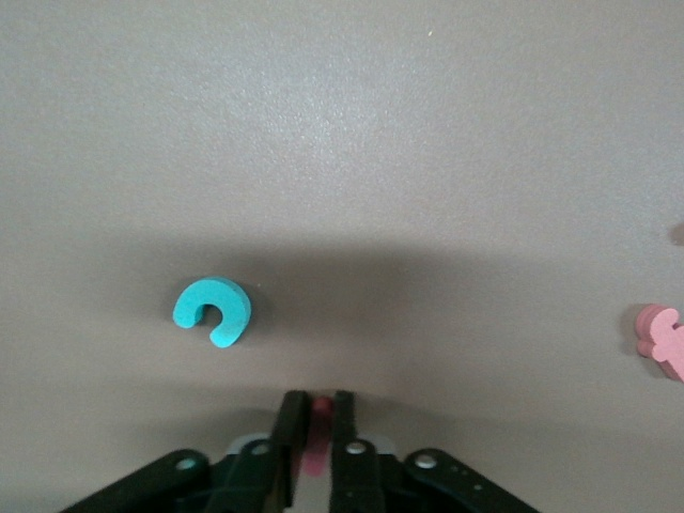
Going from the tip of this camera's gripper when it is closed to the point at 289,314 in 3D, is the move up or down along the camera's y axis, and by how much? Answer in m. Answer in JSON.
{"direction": "up", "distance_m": 0.043}

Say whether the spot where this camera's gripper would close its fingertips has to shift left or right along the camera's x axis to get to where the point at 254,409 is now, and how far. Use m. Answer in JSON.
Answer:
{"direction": "left", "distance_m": 0.024}

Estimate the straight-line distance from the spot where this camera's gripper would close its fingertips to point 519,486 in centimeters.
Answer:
8.6

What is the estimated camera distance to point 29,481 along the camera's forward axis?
156mm

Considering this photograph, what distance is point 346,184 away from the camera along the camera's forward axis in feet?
0.476

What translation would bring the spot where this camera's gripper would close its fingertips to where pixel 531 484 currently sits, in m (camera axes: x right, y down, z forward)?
(0.086, 0.028, 0.001)

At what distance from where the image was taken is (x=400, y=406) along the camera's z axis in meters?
0.158

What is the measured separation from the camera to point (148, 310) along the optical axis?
0.486ft

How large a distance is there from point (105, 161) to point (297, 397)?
0.107 metres

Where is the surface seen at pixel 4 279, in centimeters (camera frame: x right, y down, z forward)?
(-12.0, 0.6, 14.4)

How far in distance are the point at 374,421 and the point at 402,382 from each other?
0.019 meters

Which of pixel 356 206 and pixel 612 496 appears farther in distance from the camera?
pixel 612 496

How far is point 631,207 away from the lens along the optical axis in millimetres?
151

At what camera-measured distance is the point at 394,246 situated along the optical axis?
0.149 meters

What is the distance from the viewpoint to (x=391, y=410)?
158 millimetres

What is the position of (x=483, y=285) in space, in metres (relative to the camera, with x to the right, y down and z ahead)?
(0.051, 0.009, 0.152)

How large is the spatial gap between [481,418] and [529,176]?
3.66 inches

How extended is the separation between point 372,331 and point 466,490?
65 mm

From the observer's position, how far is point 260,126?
0.462 feet

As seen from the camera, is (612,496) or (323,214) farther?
(612,496)

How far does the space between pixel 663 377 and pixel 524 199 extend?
0.302ft

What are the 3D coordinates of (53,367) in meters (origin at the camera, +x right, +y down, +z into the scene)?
(-0.106, 0.039, 0.150)

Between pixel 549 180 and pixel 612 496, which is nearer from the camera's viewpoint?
pixel 549 180

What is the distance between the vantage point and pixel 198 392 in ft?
0.504

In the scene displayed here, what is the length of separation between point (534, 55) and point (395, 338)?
111 mm
